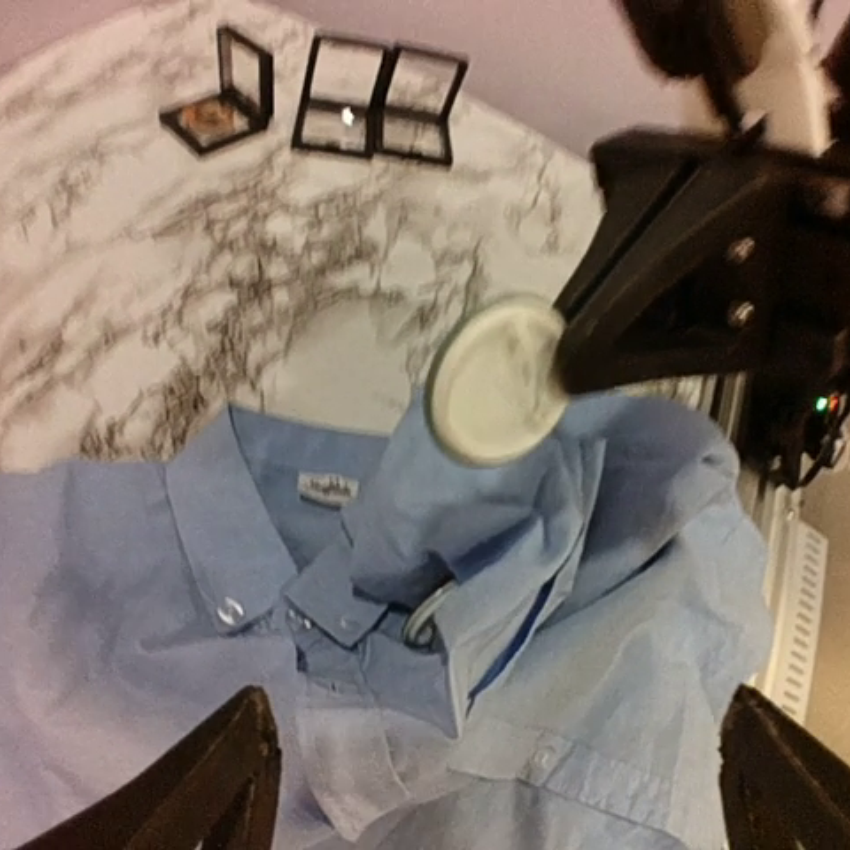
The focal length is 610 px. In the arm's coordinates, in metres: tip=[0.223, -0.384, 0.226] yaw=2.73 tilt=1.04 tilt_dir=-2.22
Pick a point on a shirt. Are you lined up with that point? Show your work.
Shirt: pixel (114, 597)
Spot straight below the gripper: (381, 737)
Error right in the picture ≈ -0.115 m
Error up in the picture ≈ 0.049 m
Picture right, in the arm's axes = (cos(yaw), sin(yaw)) = (cos(2.73), sin(2.73)) = (-0.916, 0.400)
Picture up, in the arm's axes = (-sin(yaw), cos(yaw)) = (-0.400, -0.916)
Move = error right * picture right + error up * picture up = -0.115 * (-0.916, 0.400) + 0.049 * (-0.400, -0.916) = (0.086, -0.091) m
Goal = tip + move = (0.223, -0.384) + (0.086, -0.091) = (0.309, -0.475) m
Distance to move = sqrt(0.086^2 + (-0.091)^2) = 0.125 m
Lined up (within 0.02 m)? 0.125 >= 0.02, so no
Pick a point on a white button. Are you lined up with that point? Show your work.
White button: pixel (231, 611)
Spot straight below the gripper: (381, 737)
Error right in the picture ≈ -0.057 m
Error up in the picture ≈ 0.053 m
Picture right, in the arm's axes = (cos(yaw), sin(yaw)) = (cos(2.73), sin(2.73)) = (-0.916, 0.400)
Picture up, in the arm's axes = (-sin(yaw), cos(yaw)) = (-0.400, -0.916)
Move = error right * picture right + error up * picture up = -0.057 * (-0.916, 0.400) + 0.053 * (-0.400, -0.916) = (0.031, -0.071) m
Goal = tip + move = (0.223, -0.384) + (0.031, -0.071) = (0.254, -0.455) m
Distance to move = sqrt(0.031^2 + (-0.071)^2) = 0.077 m
Lined up (within 0.02 m)? 0.077 >= 0.02, so no
